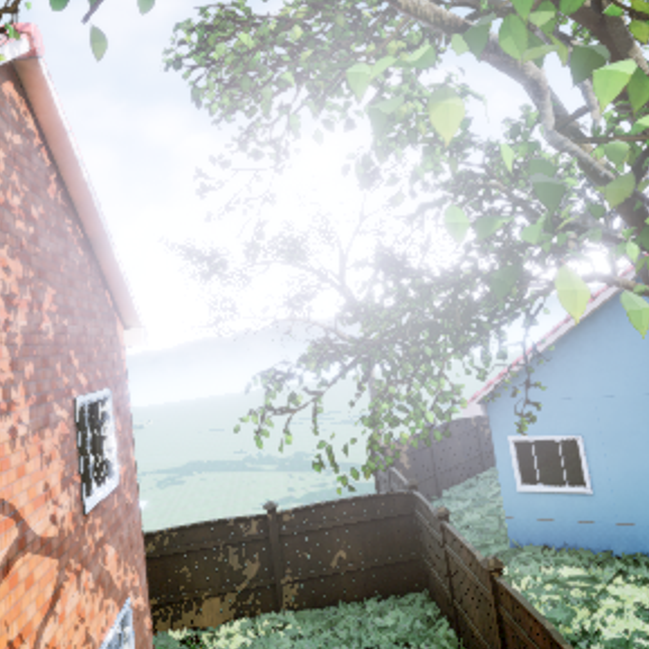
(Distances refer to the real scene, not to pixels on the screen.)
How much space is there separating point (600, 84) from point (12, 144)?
7409 mm

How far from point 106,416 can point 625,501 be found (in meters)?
12.9

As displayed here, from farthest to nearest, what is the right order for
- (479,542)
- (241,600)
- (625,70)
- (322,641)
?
(479,542), (241,600), (322,641), (625,70)

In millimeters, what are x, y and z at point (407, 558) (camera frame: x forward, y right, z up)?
(17624, 1956, -5292)

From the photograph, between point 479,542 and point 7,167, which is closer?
point 7,167

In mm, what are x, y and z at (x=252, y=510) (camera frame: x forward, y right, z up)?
(28936, -2736, -6938)

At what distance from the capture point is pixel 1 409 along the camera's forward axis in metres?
6.73

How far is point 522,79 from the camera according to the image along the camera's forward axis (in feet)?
15.8

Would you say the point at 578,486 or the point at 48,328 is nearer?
the point at 48,328

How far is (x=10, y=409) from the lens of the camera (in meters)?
6.95

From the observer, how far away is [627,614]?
47.0 feet

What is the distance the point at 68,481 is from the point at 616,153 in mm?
7978

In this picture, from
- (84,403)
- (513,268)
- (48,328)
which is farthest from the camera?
(84,403)

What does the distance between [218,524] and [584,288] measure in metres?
16.6

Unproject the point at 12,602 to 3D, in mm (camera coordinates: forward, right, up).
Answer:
(6658, -2702, -2354)

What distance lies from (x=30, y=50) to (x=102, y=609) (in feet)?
22.4

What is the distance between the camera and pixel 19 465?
7.08 m

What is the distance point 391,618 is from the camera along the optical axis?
1619cm

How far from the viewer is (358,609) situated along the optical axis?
17.1 m

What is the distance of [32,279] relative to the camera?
7922 mm

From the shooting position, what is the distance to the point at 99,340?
10821 mm

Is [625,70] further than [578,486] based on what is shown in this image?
No

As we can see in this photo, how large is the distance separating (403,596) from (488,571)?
682cm
